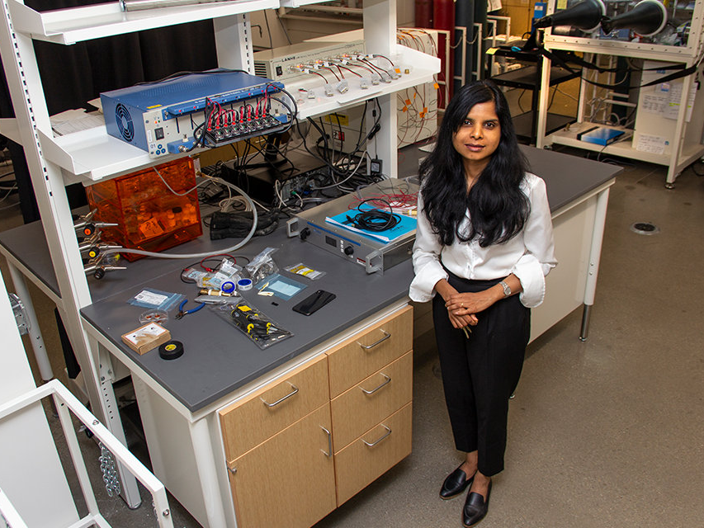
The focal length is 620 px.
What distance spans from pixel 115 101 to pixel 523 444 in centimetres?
177

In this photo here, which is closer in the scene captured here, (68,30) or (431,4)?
(68,30)

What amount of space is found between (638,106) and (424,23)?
182cm

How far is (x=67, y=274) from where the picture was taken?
1.70 m

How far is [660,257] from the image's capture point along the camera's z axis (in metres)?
3.43

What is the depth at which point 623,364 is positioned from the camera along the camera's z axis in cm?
266

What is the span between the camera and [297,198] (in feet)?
7.80

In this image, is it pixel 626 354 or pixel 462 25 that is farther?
pixel 462 25

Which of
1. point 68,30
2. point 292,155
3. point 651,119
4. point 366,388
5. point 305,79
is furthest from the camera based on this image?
point 651,119

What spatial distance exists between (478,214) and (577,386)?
126 centimetres

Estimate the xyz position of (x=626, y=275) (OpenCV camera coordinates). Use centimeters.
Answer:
(144, 6, 328)

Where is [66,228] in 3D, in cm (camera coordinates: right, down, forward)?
(-76, -9, 165)

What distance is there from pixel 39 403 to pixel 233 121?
34.7 inches

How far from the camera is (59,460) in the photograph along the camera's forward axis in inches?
64.4

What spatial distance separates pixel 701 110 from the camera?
175 inches

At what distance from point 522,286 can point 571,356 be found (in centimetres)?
120

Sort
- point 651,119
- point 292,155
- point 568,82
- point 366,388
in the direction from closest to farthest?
point 366,388
point 292,155
point 651,119
point 568,82

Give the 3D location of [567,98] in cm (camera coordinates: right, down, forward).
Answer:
(209, -160, 606)

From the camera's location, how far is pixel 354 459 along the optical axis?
6.04 ft

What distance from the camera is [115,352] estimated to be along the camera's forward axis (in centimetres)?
163

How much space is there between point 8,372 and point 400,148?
1.89 meters

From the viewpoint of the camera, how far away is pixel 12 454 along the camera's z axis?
60.8 inches

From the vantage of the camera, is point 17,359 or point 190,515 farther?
point 190,515
